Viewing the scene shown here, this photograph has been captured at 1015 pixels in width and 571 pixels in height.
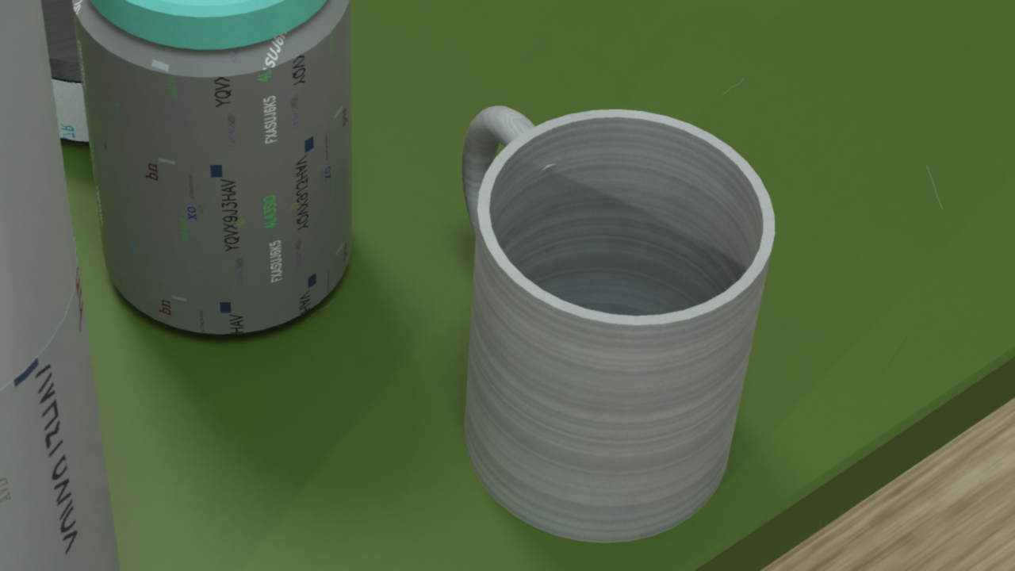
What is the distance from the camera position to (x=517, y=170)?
0.586 metres

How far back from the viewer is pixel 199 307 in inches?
25.02

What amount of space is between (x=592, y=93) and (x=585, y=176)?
0.130 meters

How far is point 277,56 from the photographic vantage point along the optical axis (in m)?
0.573

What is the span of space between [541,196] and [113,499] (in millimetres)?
146

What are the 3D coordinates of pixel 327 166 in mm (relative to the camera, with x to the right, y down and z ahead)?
(-51, -34, 617)

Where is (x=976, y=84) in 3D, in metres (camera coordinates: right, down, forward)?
(0.159, -0.068, 0.743)

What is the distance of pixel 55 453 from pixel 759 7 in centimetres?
37.4

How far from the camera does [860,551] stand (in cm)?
162.0

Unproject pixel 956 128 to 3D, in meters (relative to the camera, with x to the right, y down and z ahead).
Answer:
(0.149, -0.052, 0.728)

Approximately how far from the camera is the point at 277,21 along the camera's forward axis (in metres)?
0.566

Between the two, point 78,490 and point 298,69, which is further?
point 298,69

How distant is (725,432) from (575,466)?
46 mm

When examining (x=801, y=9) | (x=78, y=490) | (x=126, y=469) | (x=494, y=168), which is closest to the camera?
(x=78, y=490)

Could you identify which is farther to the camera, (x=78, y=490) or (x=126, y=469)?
(x=126, y=469)

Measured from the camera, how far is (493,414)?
23.32 inches

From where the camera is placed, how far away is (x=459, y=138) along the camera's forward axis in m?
0.713

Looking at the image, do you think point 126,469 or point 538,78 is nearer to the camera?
point 126,469

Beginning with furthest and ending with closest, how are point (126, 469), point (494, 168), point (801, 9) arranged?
point (801, 9), point (126, 469), point (494, 168)

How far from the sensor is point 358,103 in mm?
721

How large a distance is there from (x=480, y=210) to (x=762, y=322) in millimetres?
137

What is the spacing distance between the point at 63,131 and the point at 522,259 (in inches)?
6.66

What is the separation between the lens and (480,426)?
604mm
